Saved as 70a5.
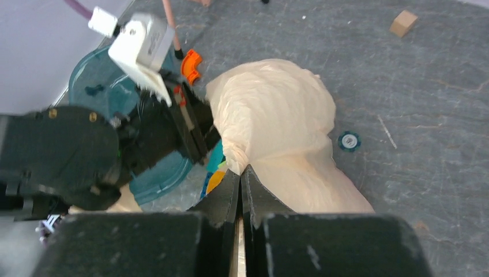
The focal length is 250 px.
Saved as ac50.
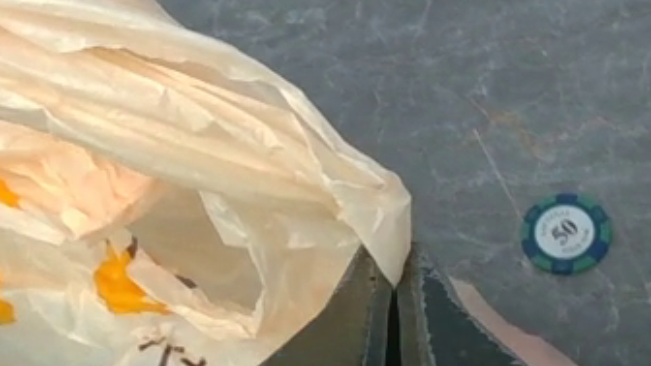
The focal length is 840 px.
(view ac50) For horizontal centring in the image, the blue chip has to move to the left.
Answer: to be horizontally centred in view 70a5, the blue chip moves left.
